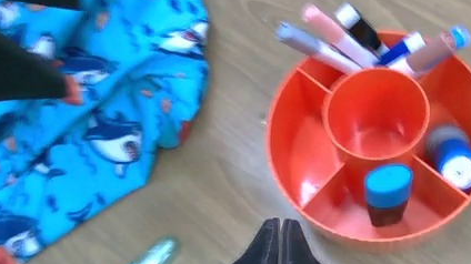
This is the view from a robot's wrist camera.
**Fingertips to the blue cap at pixel x=389, y=182: how far? I need it in millimetres. Just the number.**
102

